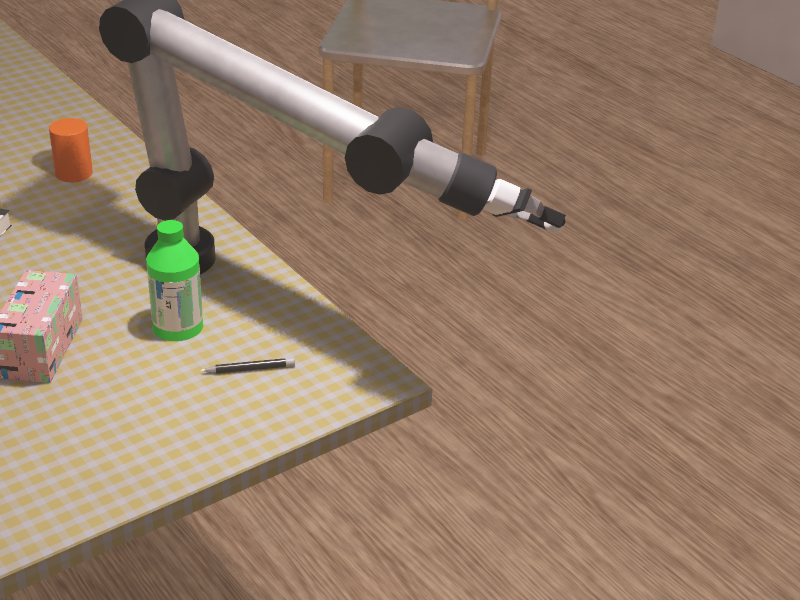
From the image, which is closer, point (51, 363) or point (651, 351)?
point (51, 363)

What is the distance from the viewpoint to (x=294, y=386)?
1.523 meters

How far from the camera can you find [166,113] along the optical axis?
1.591 meters

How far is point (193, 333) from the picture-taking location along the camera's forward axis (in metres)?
1.593

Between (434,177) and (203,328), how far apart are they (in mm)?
395

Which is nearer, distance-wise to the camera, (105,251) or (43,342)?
(43,342)

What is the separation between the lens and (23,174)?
1.914 meters

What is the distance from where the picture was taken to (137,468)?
139.8 centimetres

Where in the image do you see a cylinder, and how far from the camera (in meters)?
(71, 150), 1.869 meters

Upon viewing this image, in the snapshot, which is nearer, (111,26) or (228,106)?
(111,26)

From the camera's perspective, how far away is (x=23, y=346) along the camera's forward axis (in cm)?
148.5

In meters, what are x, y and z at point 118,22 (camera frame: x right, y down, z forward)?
(-0.331, -0.326, 1.522)

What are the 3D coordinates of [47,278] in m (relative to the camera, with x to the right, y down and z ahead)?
(-0.427, -0.026, 1.569)

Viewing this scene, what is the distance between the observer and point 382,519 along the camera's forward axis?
2.600 metres

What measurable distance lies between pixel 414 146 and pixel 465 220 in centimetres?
218.8

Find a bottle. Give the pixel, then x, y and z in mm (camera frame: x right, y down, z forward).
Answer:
[174, 285], at (-268, -17, 1542)

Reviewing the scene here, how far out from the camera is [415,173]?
138.9cm

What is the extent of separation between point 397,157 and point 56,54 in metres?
3.296

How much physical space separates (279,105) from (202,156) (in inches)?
10.25
